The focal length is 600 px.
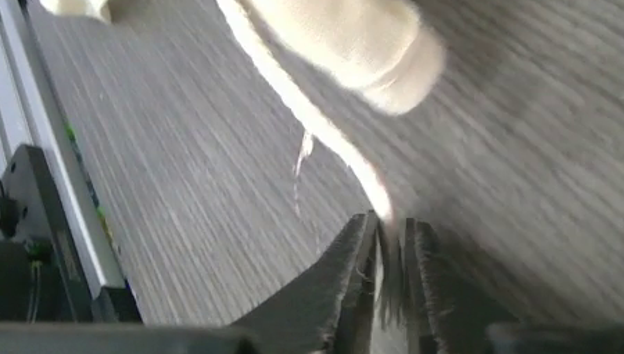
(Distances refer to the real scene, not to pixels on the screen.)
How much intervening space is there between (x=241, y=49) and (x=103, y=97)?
113mm

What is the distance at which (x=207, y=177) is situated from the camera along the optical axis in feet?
0.765

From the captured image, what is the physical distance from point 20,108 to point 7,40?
0.097m

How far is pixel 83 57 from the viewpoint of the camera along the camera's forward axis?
348mm

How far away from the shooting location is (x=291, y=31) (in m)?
0.109

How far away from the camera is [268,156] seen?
0.684ft

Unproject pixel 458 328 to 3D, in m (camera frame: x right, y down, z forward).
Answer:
(0.020, 0.020, 0.079)

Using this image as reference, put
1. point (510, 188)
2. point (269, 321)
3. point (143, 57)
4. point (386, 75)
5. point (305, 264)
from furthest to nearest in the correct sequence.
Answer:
point (143, 57)
point (305, 264)
point (510, 188)
point (386, 75)
point (269, 321)

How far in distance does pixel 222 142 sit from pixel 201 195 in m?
0.021

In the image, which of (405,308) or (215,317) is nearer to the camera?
(405,308)

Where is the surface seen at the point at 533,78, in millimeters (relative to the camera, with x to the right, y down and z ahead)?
(54, -24, 139)

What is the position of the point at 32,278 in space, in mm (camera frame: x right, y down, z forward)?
(-118, 43, 276)

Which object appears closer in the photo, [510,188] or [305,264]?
[510,188]

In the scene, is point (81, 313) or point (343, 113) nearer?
point (343, 113)

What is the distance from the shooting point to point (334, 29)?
0.108m

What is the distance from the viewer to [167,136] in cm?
26.2

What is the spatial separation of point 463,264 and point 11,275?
0.207m

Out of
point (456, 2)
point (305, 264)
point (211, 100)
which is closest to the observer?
point (456, 2)

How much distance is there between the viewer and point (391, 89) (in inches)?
4.74

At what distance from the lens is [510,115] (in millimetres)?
142

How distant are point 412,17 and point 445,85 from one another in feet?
0.157

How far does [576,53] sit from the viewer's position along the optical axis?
0.434 feet

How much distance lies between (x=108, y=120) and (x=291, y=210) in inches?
5.90
